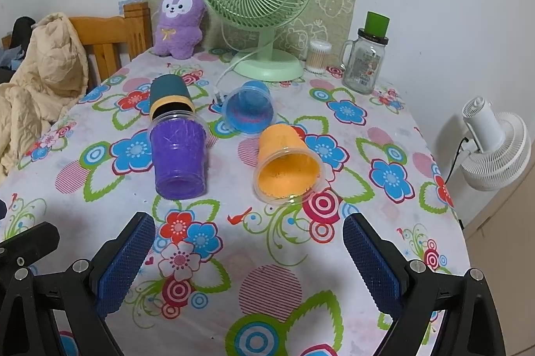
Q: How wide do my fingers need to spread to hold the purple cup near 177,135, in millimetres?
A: 59 mm
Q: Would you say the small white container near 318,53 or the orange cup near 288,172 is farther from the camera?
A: the small white container
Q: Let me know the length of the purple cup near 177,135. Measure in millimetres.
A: 100 mm
